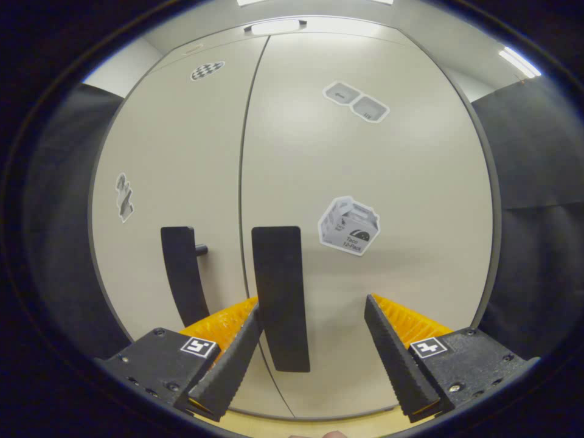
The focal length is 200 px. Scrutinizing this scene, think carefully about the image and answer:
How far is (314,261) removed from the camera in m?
0.15

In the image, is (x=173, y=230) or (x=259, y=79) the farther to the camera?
(x=259, y=79)

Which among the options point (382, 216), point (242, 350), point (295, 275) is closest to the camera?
point (242, 350)

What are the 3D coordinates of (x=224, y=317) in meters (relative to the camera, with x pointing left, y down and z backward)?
(0.046, 0.072, -0.107)

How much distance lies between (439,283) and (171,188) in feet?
0.89

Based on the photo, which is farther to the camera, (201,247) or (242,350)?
(201,247)

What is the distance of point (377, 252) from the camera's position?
0.14m

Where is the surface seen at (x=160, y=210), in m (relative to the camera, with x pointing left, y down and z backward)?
(0.126, -0.010, -0.157)

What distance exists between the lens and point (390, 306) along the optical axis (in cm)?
11.1

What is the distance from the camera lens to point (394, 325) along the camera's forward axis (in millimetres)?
87

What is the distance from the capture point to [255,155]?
0.498 ft

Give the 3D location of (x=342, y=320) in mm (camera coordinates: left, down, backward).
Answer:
(-42, 100, -144)

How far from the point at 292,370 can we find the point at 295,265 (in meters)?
0.11

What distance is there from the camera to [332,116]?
0.15 meters

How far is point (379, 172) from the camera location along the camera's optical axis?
143mm

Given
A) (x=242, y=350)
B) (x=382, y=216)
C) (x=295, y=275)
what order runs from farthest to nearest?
(x=382, y=216) → (x=295, y=275) → (x=242, y=350)

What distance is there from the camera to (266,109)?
0.15 m

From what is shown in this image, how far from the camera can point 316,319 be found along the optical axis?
146mm

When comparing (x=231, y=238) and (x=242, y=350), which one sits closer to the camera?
(x=242, y=350)

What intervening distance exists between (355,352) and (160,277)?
21.1 centimetres

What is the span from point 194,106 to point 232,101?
0.151 ft

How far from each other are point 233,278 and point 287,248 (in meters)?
0.07

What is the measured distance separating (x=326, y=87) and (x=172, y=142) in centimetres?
16.5
